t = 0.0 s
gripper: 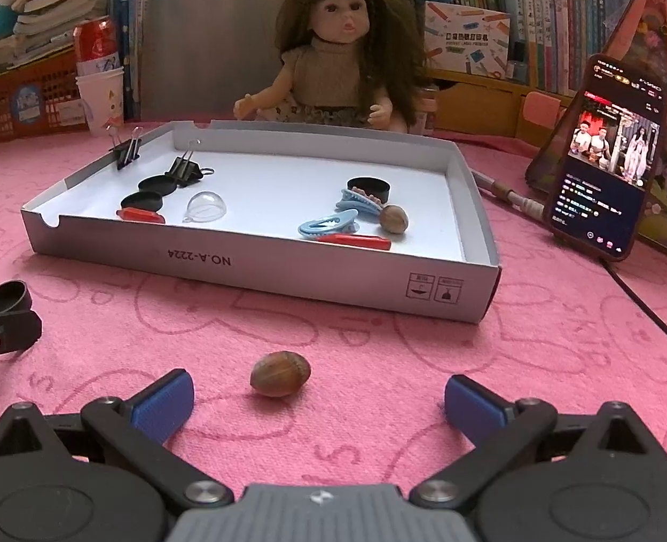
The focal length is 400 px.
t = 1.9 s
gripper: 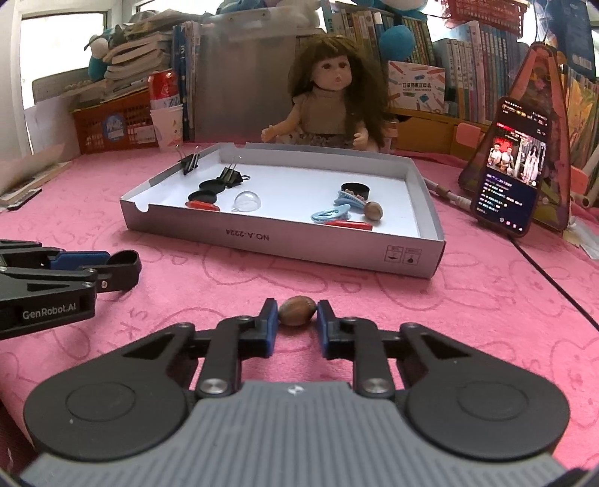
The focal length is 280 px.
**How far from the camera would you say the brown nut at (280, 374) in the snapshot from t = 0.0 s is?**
14.9 cm

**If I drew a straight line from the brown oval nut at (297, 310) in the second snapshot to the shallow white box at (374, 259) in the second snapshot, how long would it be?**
8.0 cm

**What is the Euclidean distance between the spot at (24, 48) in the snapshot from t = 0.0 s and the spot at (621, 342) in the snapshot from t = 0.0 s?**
86.1 cm

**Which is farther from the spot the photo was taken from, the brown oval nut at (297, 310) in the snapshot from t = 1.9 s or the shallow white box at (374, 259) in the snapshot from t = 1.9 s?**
the shallow white box

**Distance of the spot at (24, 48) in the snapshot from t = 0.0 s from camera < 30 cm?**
no

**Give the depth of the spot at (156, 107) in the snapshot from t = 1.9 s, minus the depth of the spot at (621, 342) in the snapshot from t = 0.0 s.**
29.5 cm

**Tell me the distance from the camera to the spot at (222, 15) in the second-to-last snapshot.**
46.9 cm

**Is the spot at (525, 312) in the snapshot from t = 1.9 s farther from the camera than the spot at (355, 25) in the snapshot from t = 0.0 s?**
no

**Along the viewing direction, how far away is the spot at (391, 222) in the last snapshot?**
27.2 cm

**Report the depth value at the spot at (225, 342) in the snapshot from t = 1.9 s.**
7.8 cm

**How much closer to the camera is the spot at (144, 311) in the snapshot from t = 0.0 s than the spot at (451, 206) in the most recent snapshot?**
12.2 cm

